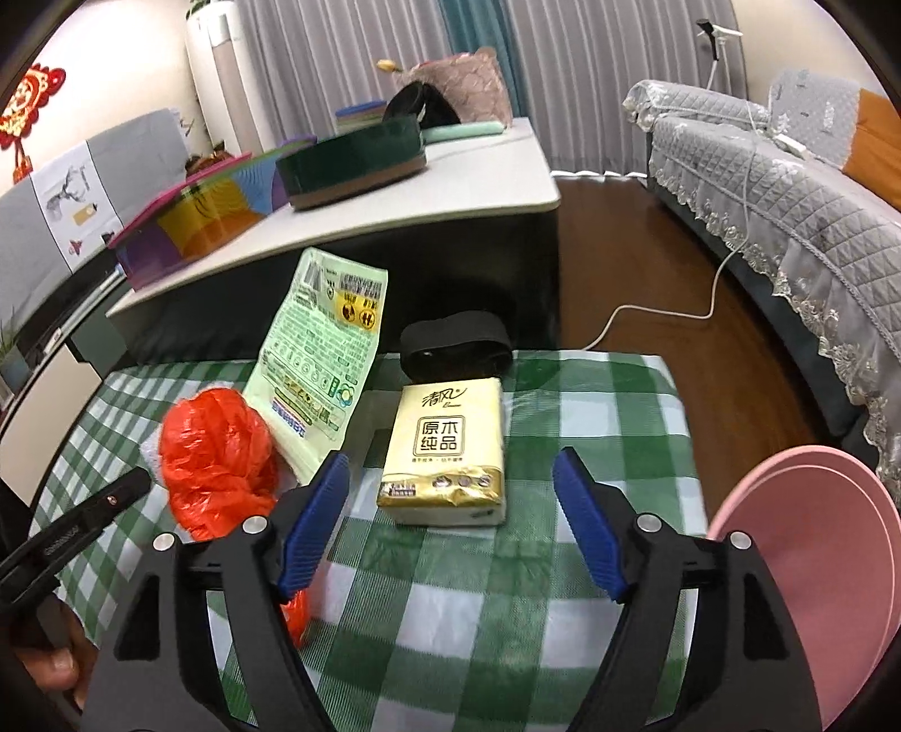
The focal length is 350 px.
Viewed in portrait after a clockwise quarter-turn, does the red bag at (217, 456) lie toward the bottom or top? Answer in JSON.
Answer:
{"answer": "top"}
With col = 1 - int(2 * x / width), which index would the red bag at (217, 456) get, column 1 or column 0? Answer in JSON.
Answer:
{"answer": "column 1"}
